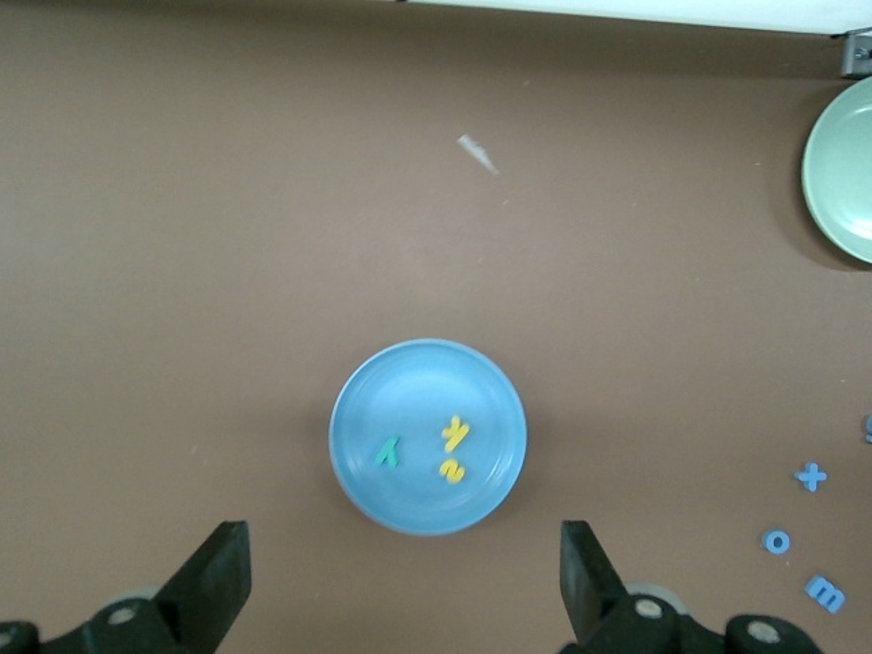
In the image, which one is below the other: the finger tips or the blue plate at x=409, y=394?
the finger tips
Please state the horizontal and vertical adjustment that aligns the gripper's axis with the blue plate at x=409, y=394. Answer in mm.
left: 22 millimeters; down: 35 millimeters
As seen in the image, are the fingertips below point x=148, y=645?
no
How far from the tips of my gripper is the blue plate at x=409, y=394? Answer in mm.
382 millimeters
